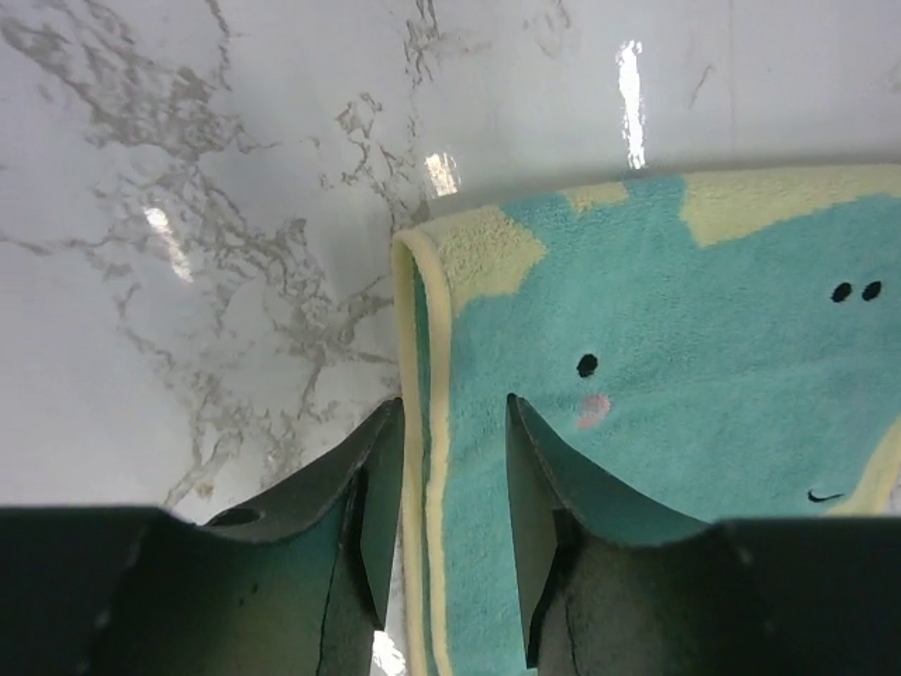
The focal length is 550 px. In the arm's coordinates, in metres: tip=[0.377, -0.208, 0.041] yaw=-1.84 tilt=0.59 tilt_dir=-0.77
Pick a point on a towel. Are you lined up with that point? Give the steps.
Towel: at (698, 324)
Spot straight below the gripper: (436, 384)
Gap right in the picture ≈ 0.100 m
Gap up in the picture ≈ 0.005 m
Picture right, in the arm's axes = (cos(yaw), sin(yaw)) = (cos(-1.84), sin(-1.84)) = (-0.266, -0.964)
Picture up, in the arm's axes = (-sin(yaw), cos(yaw)) = (0.964, -0.266)
Move = gap right × picture right + gap up × picture up = 0.100 × (-0.266, -0.964) + 0.005 × (0.964, -0.266) = (-0.022, -0.098) m
Goal = tip + move = (0.377, -0.208) + (-0.022, -0.098) = (0.355, -0.306) m
Length of the move = √((-0.022)² + (-0.098)²) = 0.100 m
Lined up (within 0.02 m)? 0.100 ≥ 0.02, so no
